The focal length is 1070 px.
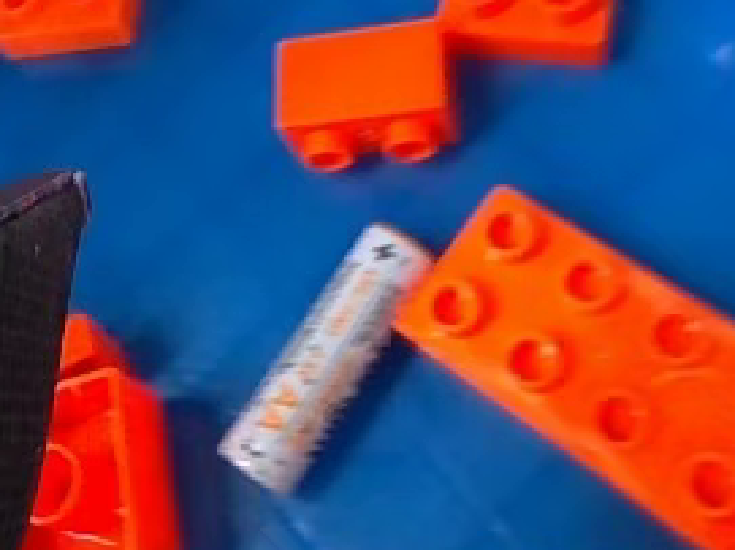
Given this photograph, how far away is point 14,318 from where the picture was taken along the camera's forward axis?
8.2 cm

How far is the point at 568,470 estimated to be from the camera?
169 mm

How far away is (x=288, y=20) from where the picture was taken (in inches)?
8.28

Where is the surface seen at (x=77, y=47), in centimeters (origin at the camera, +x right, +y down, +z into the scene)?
(-6.1, -4.8, 21.8)

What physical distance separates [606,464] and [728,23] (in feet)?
0.27

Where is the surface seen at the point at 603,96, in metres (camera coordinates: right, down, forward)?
(0.041, -0.031, 0.187)

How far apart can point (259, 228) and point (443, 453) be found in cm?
5.2

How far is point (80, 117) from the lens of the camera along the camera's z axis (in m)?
0.21

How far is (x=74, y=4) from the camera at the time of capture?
0.21 meters

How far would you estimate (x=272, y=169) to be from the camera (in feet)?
0.65

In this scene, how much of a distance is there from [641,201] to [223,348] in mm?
75

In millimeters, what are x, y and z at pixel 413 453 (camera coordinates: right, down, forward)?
(7, 28, 176)

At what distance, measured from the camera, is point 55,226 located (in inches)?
3.57

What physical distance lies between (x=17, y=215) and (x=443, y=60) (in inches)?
4.49

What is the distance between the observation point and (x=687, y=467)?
153mm

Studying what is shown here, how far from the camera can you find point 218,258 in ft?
0.64

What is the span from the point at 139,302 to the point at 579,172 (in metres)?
0.08

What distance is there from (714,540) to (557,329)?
0.117 feet
